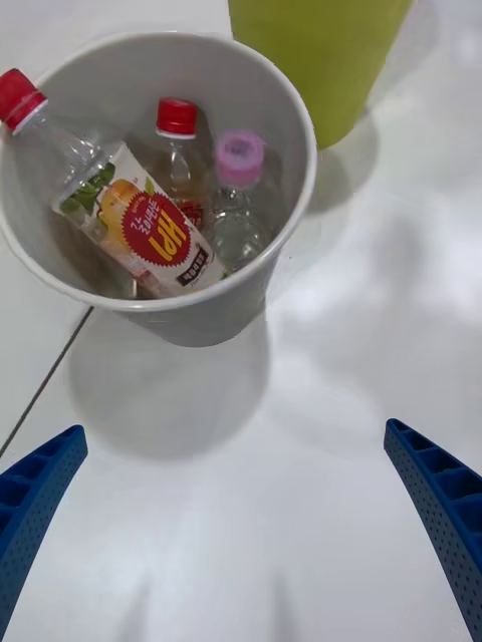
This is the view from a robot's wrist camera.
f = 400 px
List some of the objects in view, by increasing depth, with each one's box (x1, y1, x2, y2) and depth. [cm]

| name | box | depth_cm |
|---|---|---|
| gray plastic bucket | [0, 32, 316, 346] | 29.4 |
| plastic bottle | [204, 130, 287, 272] | 30.6 |
| plastic bottle | [152, 98, 208, 229] | 32.7 |

